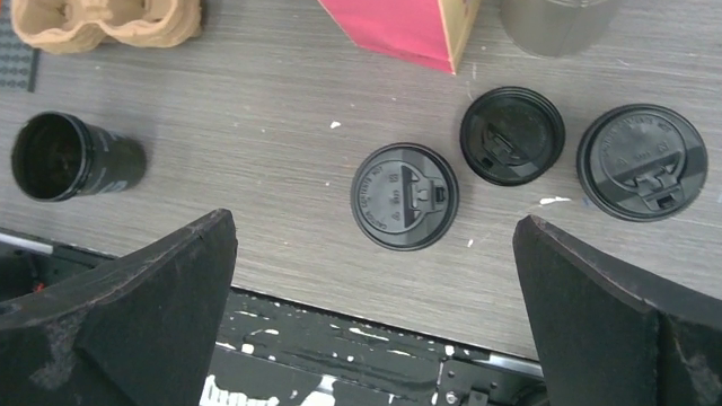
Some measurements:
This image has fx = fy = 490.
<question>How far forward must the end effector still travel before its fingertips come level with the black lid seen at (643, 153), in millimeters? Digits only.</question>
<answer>153</answer>
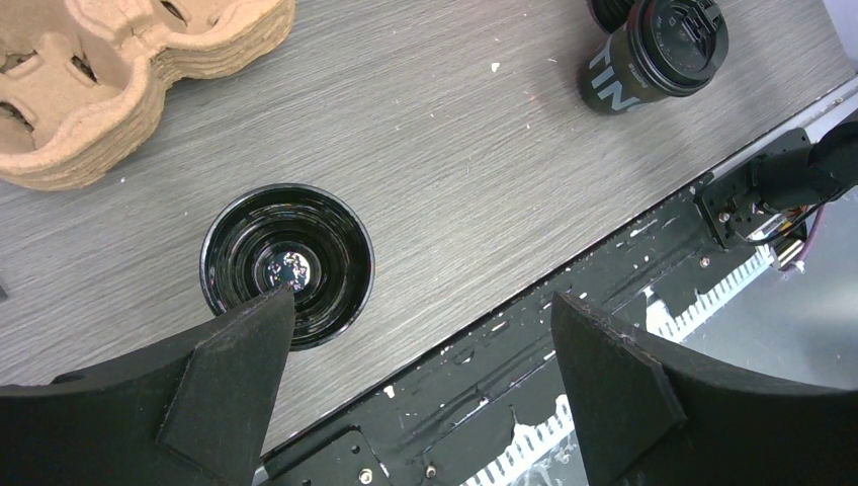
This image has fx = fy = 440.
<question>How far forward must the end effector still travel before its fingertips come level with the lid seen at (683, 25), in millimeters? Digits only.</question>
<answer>274</answer>
